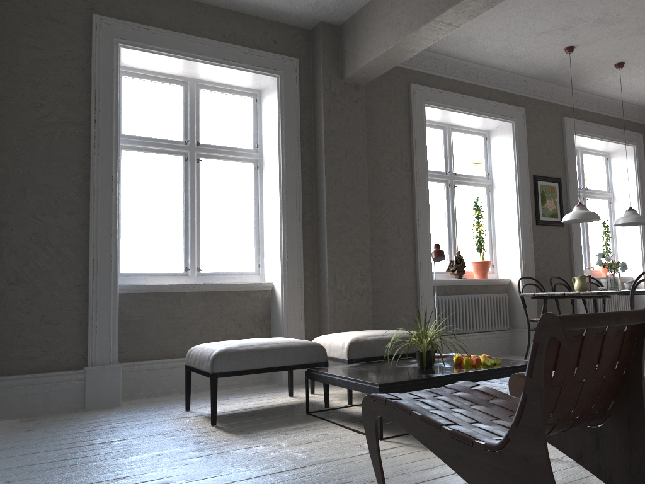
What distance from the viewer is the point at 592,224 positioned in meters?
13.8

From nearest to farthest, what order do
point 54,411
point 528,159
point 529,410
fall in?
point 529,410 → point 54,411 → point 528,159

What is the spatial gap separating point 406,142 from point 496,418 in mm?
4166

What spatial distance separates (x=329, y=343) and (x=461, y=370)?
1.16 meters

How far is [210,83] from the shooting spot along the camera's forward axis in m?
5.15

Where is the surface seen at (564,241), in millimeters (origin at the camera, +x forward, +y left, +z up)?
(7033, -2749, 12)

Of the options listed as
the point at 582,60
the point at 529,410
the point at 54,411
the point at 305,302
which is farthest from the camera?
the point at 582,60

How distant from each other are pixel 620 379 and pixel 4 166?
4015 mm

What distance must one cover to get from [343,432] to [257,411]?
85 centimetres

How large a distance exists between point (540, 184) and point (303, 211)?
131 inches

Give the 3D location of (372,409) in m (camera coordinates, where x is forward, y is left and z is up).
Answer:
(2.21, -0.10, -0.67)

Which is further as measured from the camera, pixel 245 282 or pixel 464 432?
pixel 245 282

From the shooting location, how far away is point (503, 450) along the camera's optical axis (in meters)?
1.63

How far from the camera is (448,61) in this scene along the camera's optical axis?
612 cm

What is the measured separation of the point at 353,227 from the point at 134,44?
7.78 ft

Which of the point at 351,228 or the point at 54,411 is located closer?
the point at 54,411

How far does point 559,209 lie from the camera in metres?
7.02

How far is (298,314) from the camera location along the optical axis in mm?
4956

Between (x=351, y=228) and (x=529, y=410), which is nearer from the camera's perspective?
(x=529, y=410)

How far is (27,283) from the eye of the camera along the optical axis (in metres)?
3.91

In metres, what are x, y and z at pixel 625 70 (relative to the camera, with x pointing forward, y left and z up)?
(6.57, -3.28, 2.02)

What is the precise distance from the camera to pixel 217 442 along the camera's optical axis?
302cm

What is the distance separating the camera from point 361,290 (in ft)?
16.8
